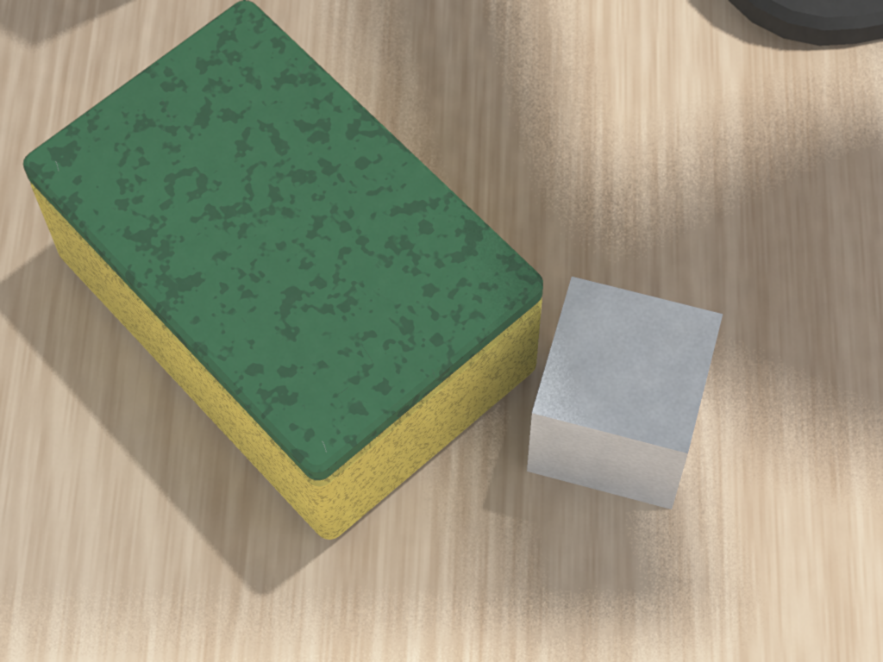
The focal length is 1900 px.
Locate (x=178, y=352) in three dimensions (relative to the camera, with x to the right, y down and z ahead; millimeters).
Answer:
(-50, 4, 362)

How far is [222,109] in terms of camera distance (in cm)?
36.9

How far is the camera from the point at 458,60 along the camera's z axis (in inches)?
16.52

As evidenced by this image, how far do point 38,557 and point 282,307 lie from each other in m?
0.07

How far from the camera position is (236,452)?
0.38m

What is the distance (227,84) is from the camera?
0.37m

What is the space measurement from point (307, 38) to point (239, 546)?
0.12m

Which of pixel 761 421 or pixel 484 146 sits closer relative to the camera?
pixel 761 421

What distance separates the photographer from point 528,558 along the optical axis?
0.37m

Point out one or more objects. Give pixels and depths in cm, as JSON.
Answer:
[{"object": "block", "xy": [622, 392], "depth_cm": 35.2}]

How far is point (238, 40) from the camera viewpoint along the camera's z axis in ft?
1.23

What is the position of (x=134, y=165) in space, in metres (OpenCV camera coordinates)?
(-0.059, -0.032, 0.364)

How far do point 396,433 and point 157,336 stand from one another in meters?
0.05

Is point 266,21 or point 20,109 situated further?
point 20,109

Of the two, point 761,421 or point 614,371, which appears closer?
point 614,371

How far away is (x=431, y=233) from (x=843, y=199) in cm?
10.0

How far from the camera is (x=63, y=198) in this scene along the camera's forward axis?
361 mm

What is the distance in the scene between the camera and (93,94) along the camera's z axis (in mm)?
417
